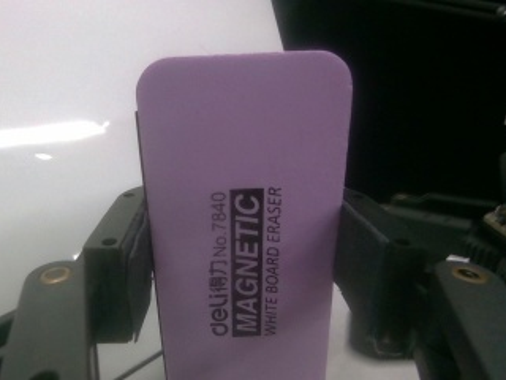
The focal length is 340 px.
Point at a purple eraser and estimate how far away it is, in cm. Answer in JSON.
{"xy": [245, 114], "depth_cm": 7.9}
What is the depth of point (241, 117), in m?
0.08
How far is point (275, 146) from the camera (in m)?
0.08
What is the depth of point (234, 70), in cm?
7.7
